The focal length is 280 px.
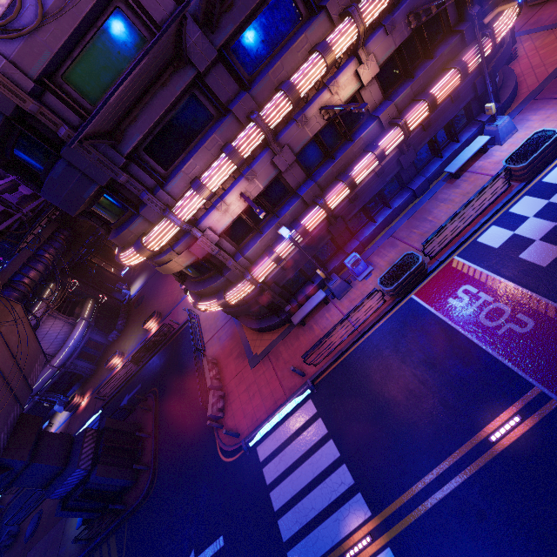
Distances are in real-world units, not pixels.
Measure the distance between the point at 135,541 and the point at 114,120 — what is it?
2121 cm

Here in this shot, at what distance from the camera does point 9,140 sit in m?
9.79

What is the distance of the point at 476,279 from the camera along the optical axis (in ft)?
38.4

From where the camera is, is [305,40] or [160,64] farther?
[305,40]

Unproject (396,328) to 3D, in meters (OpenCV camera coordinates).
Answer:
(5.41, 2.30, 12.77)

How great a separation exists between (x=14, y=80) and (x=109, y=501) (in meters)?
22.5

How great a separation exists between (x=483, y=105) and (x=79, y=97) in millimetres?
18789

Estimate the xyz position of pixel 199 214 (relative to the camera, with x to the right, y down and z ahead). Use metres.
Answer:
(-3.52, -2.85, 12.43)

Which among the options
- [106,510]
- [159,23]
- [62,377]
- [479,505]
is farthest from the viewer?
[62,377]

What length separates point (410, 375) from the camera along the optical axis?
11297 millimetres

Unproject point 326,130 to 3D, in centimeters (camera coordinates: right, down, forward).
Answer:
(228, -701, 1316)

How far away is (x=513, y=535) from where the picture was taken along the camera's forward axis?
7.49m

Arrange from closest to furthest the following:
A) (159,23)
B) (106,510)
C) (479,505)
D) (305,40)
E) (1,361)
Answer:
(479,505) < (159,23) < (305,40) < (1,361) < (106,510)

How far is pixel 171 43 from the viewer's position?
7957mm

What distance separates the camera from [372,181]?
14492 mm

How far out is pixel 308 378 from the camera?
14.1 m

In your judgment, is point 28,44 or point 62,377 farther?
point 62,377

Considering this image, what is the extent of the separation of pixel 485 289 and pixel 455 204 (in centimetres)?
511

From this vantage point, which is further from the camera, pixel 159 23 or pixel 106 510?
pixel 106 510

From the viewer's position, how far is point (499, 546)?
7.54 meters

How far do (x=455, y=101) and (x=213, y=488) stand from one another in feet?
75.7

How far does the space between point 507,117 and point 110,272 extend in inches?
2005

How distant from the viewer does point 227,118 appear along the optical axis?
10.9m
